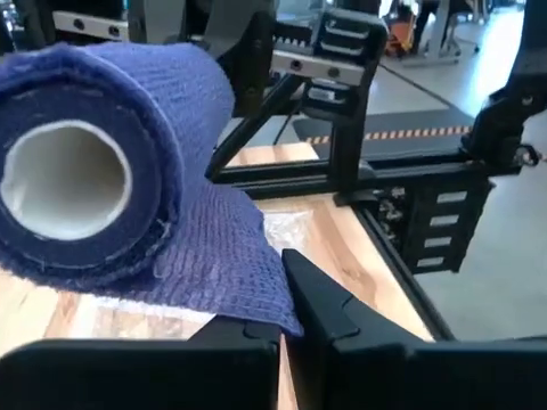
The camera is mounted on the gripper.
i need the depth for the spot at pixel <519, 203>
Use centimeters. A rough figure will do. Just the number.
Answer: 190
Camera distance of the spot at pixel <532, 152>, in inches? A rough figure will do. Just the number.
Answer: 23
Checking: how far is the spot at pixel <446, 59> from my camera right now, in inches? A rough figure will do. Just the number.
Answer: 151
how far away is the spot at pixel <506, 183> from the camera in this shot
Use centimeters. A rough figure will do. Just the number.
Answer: 205
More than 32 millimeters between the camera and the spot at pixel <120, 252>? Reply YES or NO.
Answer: YES.
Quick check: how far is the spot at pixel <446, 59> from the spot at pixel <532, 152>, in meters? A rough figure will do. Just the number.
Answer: 3.79
